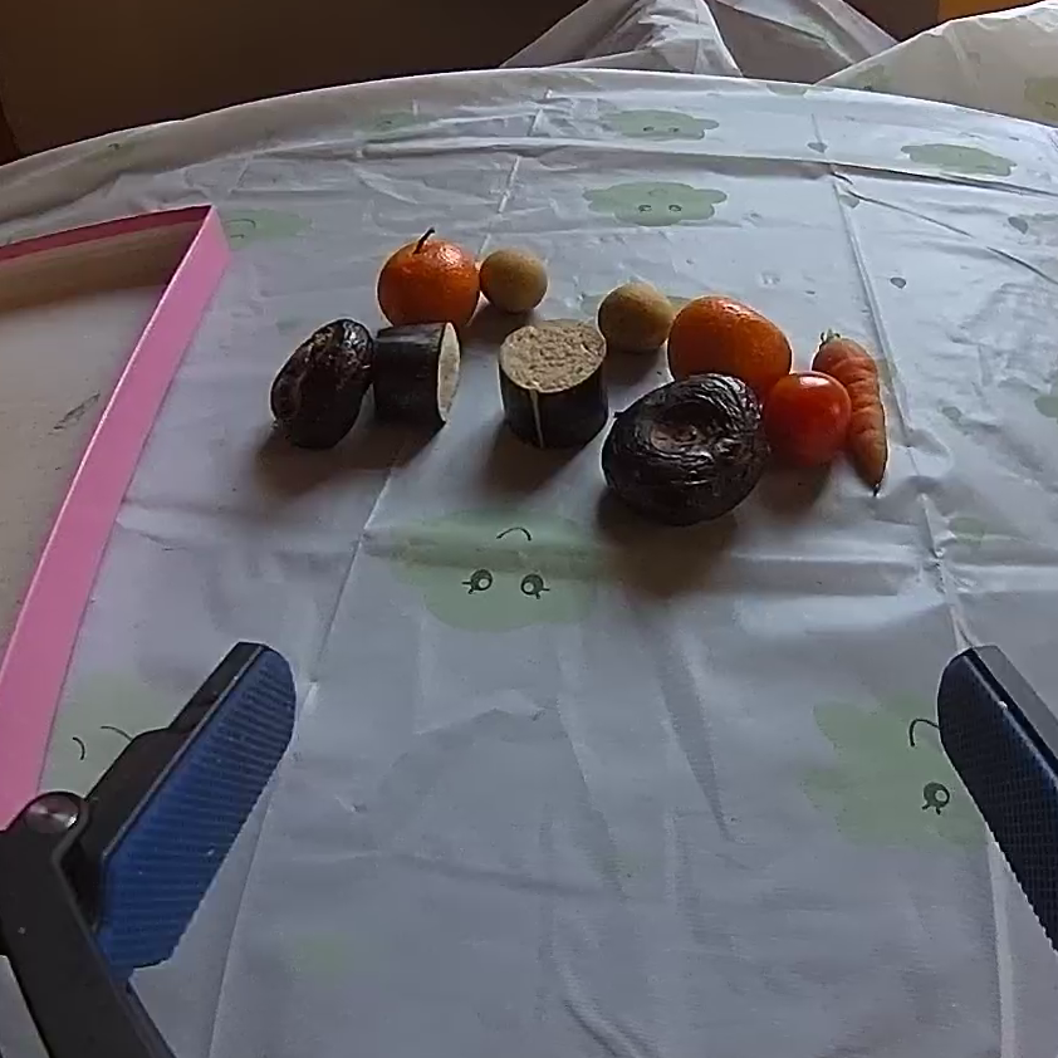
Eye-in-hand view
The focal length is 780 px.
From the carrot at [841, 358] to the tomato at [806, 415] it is 4 centimeters.
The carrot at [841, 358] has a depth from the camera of 25 centimeters.
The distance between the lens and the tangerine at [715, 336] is 24 centimeters.
